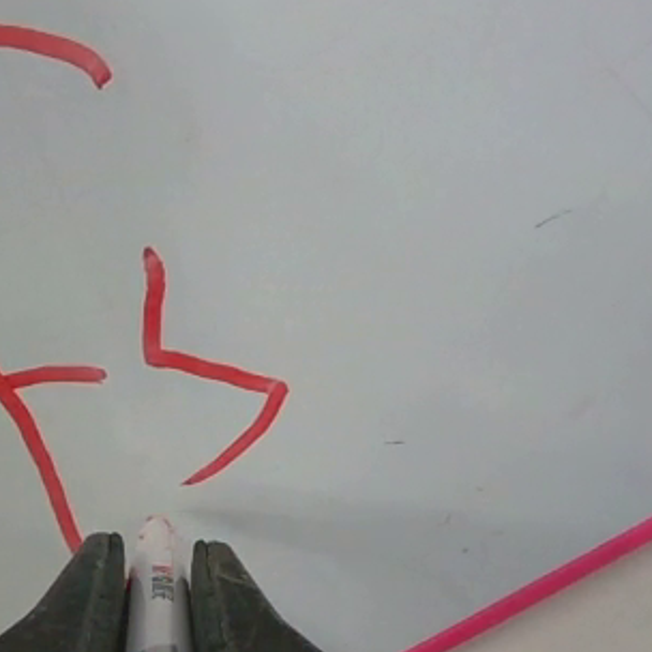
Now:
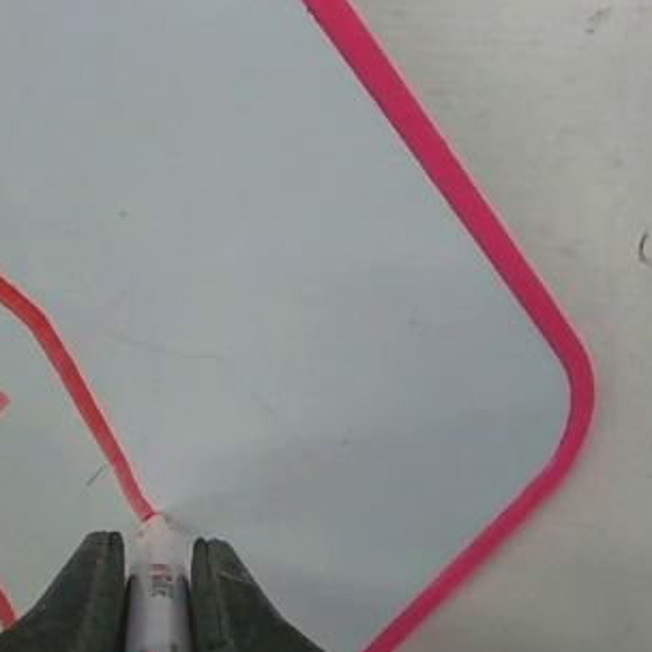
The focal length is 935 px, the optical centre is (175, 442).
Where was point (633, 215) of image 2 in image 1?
out of view
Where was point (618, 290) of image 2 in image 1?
out of view
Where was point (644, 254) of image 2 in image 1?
out of view
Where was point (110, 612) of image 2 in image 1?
on the gripper
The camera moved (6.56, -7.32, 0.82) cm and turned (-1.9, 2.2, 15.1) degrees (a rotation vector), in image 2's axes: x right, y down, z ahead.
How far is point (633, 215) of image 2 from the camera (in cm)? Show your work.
Same point in image 1: out of view, so can't triangulate
Depth by eye ≈ 21.7 cm
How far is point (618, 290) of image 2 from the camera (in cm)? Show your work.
Same point in image 1: out of view, so can't triangulate
Depth by eye ≈ 21.6 cm
